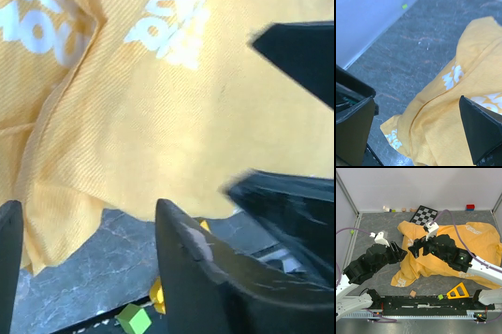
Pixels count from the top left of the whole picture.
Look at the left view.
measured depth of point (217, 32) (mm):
345
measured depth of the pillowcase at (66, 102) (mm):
239
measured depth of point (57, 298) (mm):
424
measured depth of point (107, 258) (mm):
475
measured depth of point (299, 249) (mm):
142
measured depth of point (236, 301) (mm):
68
